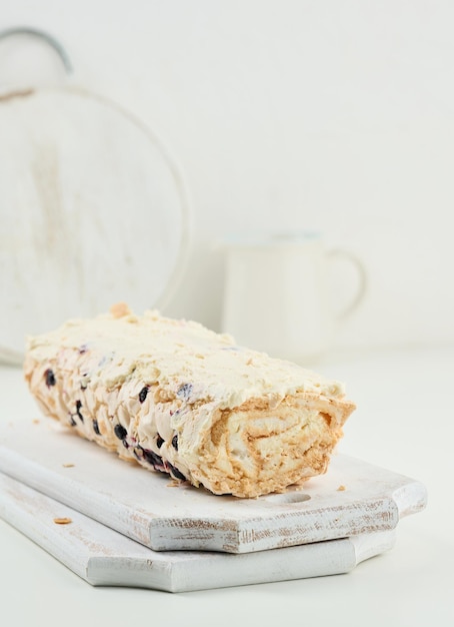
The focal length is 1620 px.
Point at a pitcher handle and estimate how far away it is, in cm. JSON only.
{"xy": [360, 279], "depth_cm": 175.8}
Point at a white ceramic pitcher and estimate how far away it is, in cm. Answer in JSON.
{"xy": [285, 294], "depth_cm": 164.7}
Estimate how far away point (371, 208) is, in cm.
180.6
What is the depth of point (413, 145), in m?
1.814
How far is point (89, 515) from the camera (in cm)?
113.0
